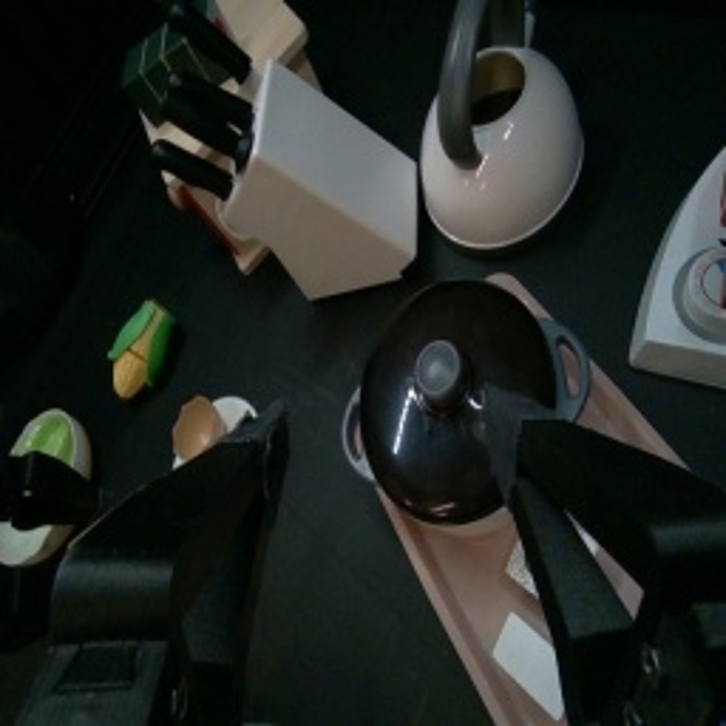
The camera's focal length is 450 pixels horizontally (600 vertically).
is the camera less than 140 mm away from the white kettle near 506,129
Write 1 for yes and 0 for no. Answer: 0
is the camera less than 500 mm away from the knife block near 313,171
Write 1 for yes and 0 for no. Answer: 1
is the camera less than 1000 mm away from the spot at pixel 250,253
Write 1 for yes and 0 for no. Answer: 1
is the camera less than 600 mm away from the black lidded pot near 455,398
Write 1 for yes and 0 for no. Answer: 1
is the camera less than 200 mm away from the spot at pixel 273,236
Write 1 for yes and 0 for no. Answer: 0
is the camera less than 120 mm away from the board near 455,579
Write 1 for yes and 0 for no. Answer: 0
